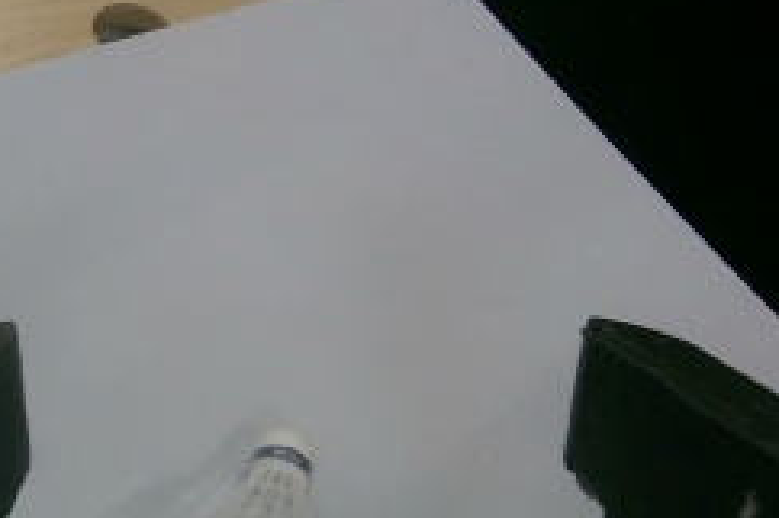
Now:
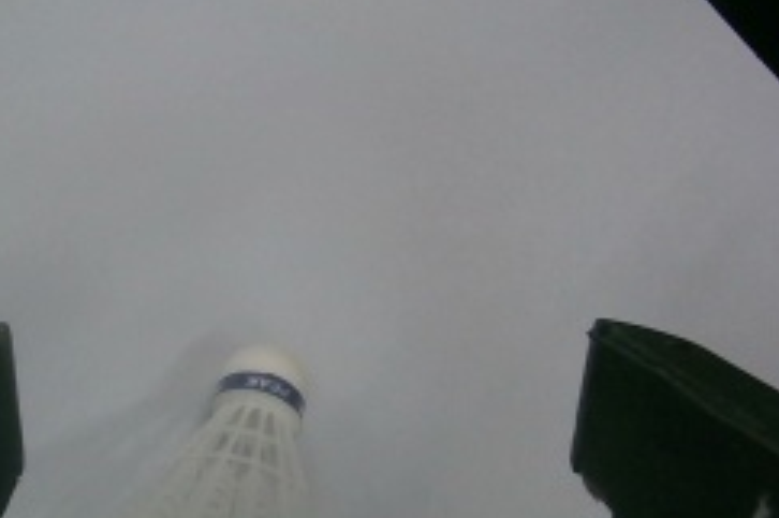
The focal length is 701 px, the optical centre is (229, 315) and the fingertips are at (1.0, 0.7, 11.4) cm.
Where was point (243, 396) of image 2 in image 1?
[270, 462]
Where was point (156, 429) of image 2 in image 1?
[210, 485]
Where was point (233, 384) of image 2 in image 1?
[263, 454]
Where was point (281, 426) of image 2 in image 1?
[296, 482]
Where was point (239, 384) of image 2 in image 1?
[267, 454]
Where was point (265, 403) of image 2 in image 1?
[285, 467]
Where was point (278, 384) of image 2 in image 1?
[294, 454]
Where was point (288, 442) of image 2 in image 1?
[300, 493]
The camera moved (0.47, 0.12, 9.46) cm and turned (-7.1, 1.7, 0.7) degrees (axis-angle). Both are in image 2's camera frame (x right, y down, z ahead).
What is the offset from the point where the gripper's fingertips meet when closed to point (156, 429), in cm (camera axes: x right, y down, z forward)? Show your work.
Match in image 1: (210, 485)
Lens distortion: small
With the camera's turn undone = (210, 485) rotated by (7.1, -1.7, -0.7) degrees = (191, 396)
Parallax in x = 191 - 156 = 35 px
Pixels from centre = 191 - 229 = -38 px
Depth = (focal length * move right - pixels from centre * move ahead) / parallax = (701 * 0.47 - (-38) * 9.46) / 35 = (329.47 - (-359.48)) / 35 = 688.95 / 35 = 19.7 cm
Right of the camera = (x - centre x) * depth / focal length = (156 - 229) * 19.7 / 701 = -2.1 cm
Down from the camera = (y - centre y) * depth / focal length = (429 - 315) * 19.7 / 701 = 3.2 cm
From the fingertips = (right, down, depth) - fingertips = (-2.1, 3.2, 19.7) - (1.0, 0.7, 11.4) = (-3.1, 2.5, 8.3) cm
Between the fingers? no
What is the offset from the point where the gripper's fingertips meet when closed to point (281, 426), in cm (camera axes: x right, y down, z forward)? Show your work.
Match in image 1: (296, 482)
Lens distortion: small
With the camera's turn undone = (296, 482) rotated by (7.1, -1.7, -0.7) degrees = (275, 391)
Parallax in y = 391 - 426 = -35 px
Pixels from centre = 391 - 315 = 76 px
Depth = (focal length * move down - pixels from centre * move ahead) / parallax = (701 * 0.12 - 76 * 9.46) / (-35) = (84.12 - 718.96) / (-35) = -634.84 / (-35) = 18.1 cm
Right of the camera = (x - centre x) * depth / focal length = (281 - 229) * 18.1 / 701 = 1.3 cm
Down from the camera = (y - centre y) * depth / focal length = (426 - 315) * 18.1 / 701 = 2.9 cm
From the fingertips = (right, down, depth) - fingertips = (1.3, 2.9, 18.1) - (1.0, 0.7, 11.4) = (0.3, 2.2, 6.7) cm
Between the fingers? no
